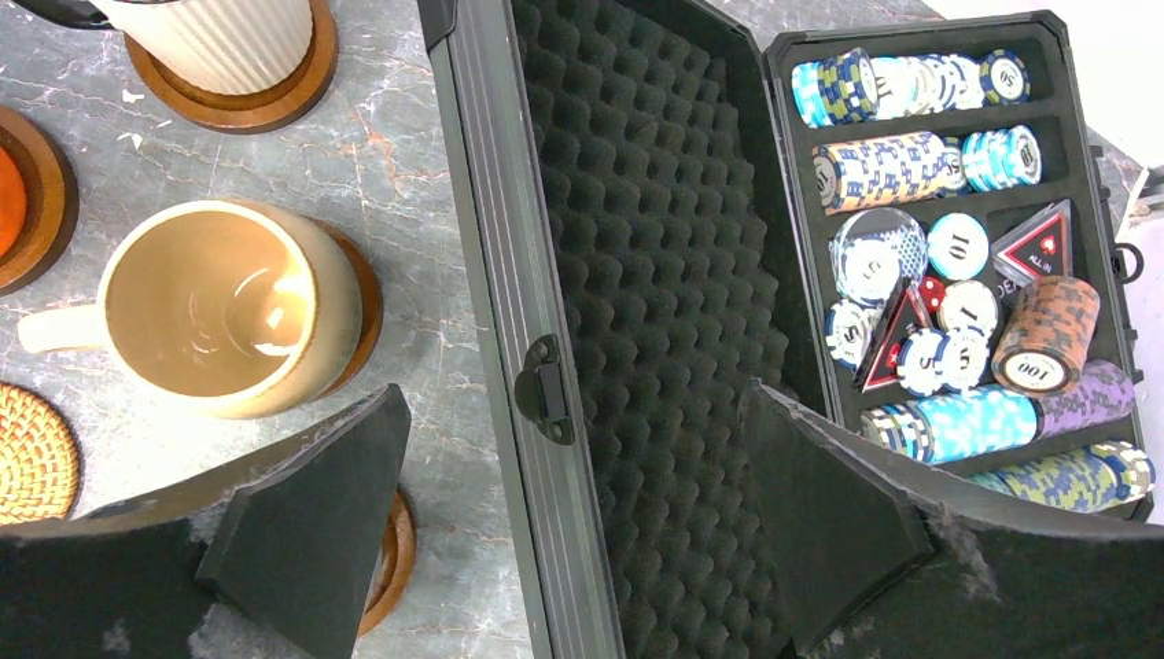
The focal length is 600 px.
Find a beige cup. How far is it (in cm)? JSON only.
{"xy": [224, 315], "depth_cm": 30.6}
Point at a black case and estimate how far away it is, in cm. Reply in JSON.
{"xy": [527, 356], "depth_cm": 18.4}
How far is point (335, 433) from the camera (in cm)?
10.7
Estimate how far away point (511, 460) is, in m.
0.197
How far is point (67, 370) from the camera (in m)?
0.320
